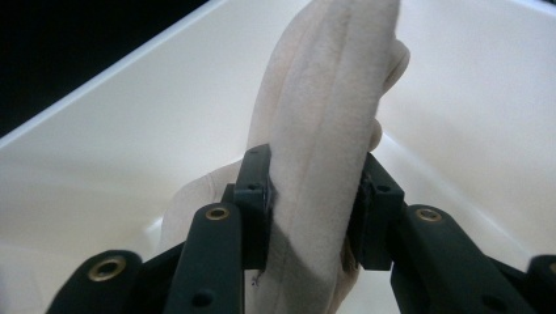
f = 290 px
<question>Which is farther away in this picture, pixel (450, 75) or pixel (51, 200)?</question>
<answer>pixel (51, 200)</answer>
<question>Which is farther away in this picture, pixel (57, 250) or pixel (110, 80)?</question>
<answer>pixel (57, 250)</answer>
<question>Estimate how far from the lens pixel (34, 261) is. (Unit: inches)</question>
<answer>7.6 inches</answer>
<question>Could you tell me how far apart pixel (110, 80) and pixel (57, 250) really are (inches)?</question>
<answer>5.6 inches</answer>
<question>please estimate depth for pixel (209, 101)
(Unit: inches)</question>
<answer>8.1 inches</answer>
